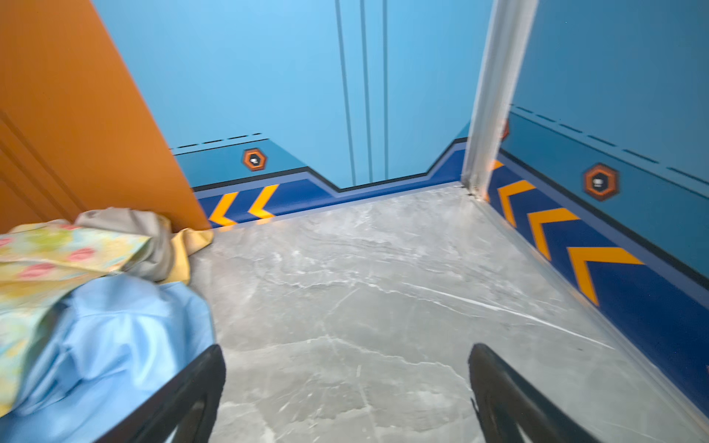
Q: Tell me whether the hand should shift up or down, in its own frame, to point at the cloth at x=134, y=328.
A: Down.
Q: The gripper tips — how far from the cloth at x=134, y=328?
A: 31cm.
